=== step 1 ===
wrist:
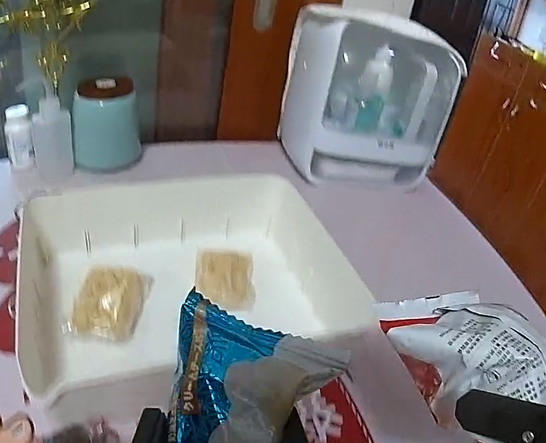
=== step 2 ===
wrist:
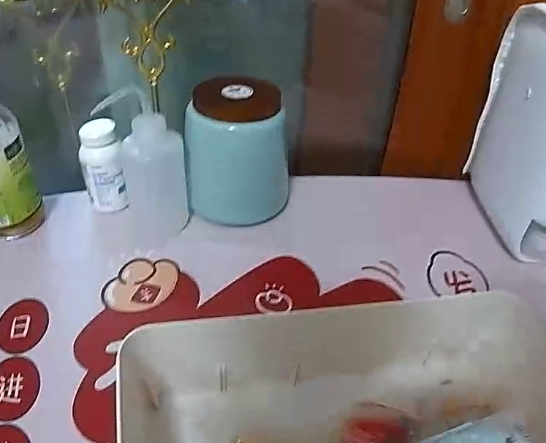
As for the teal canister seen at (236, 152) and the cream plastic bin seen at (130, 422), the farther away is the teal canister.
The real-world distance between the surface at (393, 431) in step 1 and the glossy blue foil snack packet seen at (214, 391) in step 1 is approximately 34.8cm.
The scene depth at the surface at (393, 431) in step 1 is 37.1cm.
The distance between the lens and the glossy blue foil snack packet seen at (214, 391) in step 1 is 9.7cm.
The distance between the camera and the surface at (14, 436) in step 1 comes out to 27.7cm.
